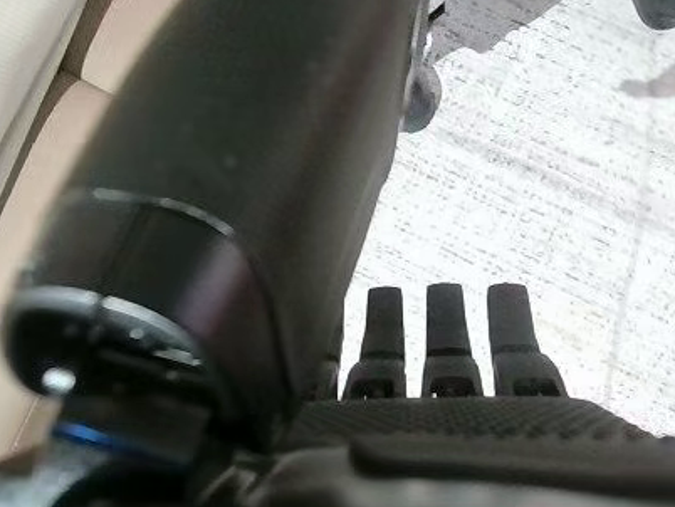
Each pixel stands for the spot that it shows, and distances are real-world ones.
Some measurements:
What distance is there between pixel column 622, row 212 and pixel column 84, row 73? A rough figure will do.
Roughly 56 cm
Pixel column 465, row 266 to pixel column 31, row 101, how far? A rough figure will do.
Roughly 47 cm
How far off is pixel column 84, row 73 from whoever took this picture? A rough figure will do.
Roughly 45 cm
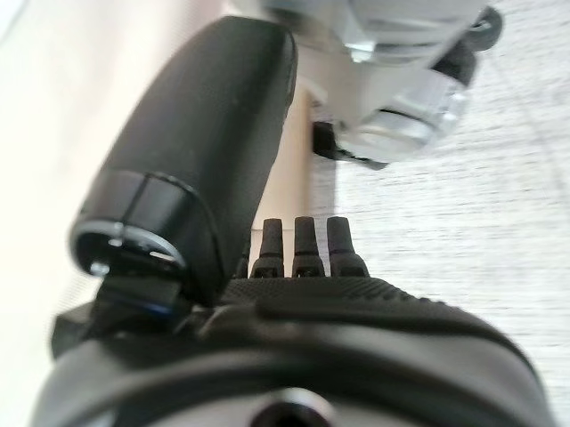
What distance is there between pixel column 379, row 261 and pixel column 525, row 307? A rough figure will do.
Roughly 28 cm
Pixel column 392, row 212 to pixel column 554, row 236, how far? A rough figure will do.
Roughly 28 cm
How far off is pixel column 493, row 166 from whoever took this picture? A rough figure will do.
Roughly 52 cm
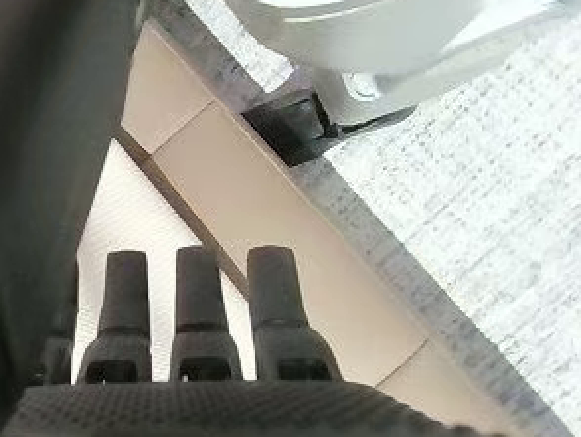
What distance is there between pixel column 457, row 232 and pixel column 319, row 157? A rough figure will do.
Roughly 15 cm
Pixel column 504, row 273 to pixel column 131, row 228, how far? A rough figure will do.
Roughly 42 cm
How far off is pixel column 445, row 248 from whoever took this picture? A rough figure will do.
Roughly 68 cm
